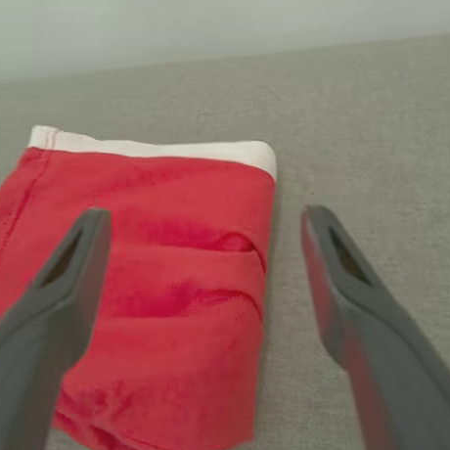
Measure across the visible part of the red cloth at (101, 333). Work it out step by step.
Actual size ≈ 16.6 cm
Opposite edges: (92, 449), (118, 141)
Apparent size = √((118 − 92)² + (449 − 141)²) = 309 px
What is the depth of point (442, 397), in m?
0.064
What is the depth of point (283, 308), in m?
0.245
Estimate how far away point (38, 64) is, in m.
0.681
